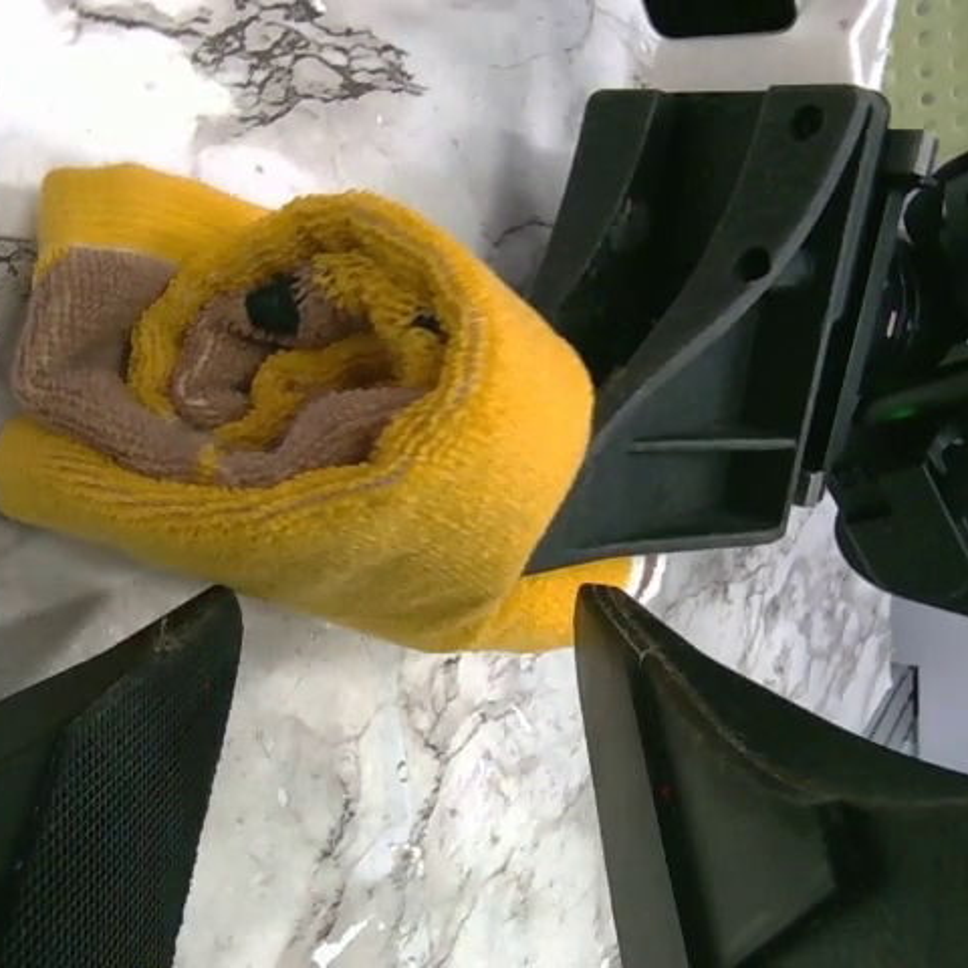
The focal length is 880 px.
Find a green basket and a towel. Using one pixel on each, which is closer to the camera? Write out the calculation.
Green basket: at (964, 105), depth ~ 45.6 cm
Towel: at (299, 428), depth ~ 12.2 cm
Comparison: 12.2 < 45.6
Closer to the camera: towel
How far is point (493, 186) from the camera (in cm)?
24.5
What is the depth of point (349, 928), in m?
0.208
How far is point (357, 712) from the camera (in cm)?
20.8
